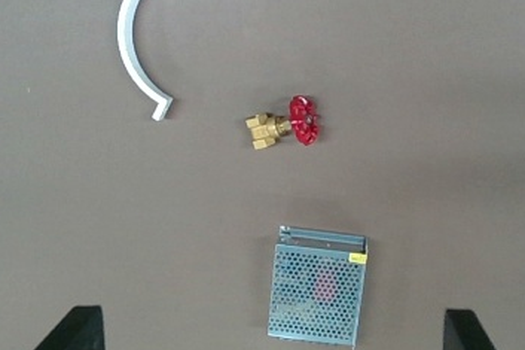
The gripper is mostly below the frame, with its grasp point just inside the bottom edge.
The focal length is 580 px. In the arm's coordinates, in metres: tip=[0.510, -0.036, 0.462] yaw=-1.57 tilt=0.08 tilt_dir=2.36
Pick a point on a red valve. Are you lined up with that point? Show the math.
Red valve: at (302, 115)
Where the gripper would land: (324, 117)
Error right in the picture ≈ -0.021 m
Error up in the picture ≈ 0.008 m
Picture right, in the arm's axes = (cos(yaw), sin(yaw)) = (cos(-1.57), sin(-1.57)) = (0.001, -1.000)
Picture up, in the arm's axes = (-sin(yaw), cos(yaw)) = (1.000, 0.001)
Move = error right × picture right + error up × picture up = -0.021 × (0.001, -1.000) + 0.008 × (1.000, 0.001) = (0.008, 0.021) m
Target = tip + move = (0.510, -0.036) + (0.008, 0.021) = (0.518, -0.015) m
Length of the move = √(0.008² + 0.021²) = 0.022 m
Lined up (within 0.02 m)? 0.022 ≥ 0.02, so no
